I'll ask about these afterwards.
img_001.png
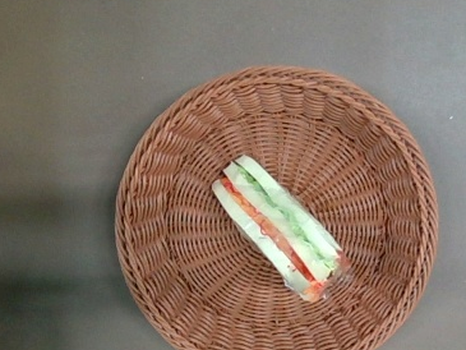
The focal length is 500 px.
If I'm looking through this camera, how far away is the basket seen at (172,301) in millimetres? roughly 476 mm
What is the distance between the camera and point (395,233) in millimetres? roughly 463 mm
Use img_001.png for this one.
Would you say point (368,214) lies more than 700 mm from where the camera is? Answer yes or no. no
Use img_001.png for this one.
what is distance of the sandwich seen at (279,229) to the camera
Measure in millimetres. roughly 405 mm
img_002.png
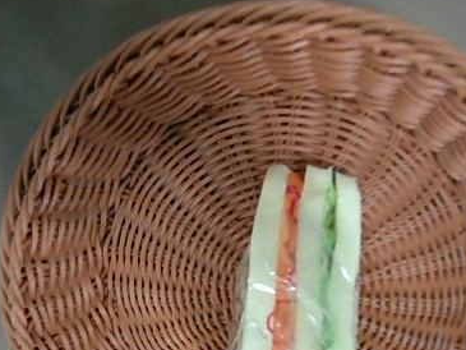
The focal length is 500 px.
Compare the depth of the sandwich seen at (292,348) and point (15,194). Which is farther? point (15,194)
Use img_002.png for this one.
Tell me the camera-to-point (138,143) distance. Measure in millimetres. roughly 275 mm
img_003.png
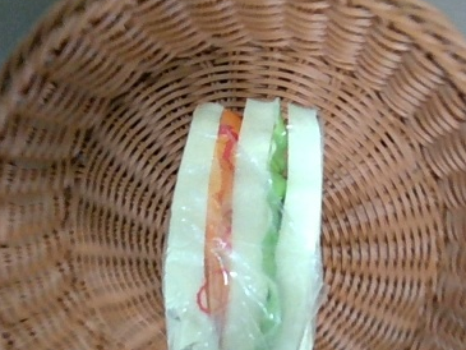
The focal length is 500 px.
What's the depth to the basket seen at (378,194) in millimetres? roughly 258 mm
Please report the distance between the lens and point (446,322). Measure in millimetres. roughly 252 mm
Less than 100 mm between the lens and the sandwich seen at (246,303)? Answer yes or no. no
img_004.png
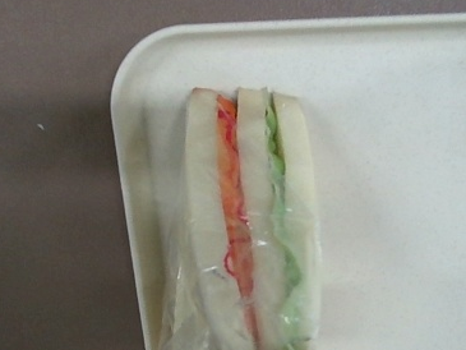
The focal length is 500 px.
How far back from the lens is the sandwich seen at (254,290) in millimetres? roughly 162 mm
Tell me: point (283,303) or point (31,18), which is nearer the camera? point (283,303)
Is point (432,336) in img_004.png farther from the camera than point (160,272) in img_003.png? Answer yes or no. no
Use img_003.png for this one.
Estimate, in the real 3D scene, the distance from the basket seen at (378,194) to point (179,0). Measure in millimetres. roughly 136 mm
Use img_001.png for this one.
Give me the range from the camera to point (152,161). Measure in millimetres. roughly 453 mm
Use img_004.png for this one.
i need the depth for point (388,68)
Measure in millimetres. roughly 212 mm
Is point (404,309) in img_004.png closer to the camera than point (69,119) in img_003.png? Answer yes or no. yes
